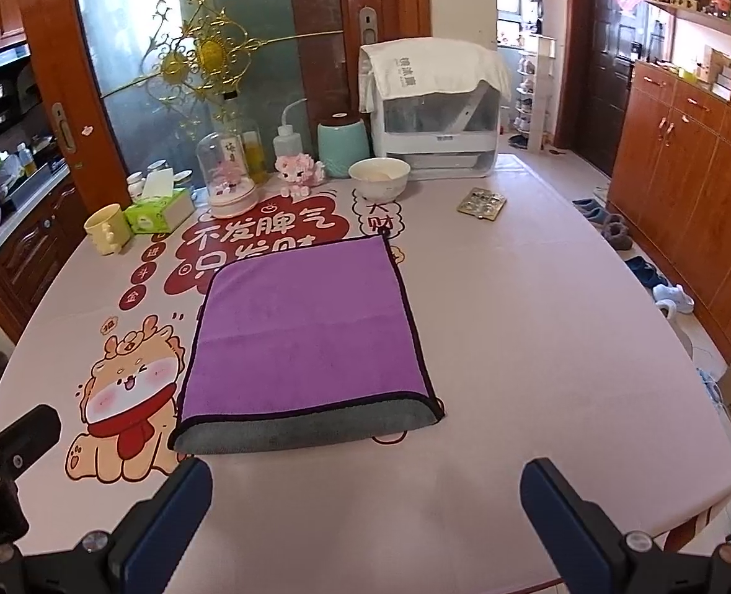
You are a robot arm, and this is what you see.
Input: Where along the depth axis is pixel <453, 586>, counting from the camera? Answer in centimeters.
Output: about 24.7 centimeters
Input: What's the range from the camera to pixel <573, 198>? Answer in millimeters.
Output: about 2238 millimeters
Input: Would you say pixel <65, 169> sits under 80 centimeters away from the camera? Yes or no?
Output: no
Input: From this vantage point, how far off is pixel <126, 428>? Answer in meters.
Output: about 0.382 meters
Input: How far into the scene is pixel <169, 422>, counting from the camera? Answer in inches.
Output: about 15.2 inches
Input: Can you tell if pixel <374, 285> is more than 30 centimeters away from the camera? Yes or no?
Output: yes
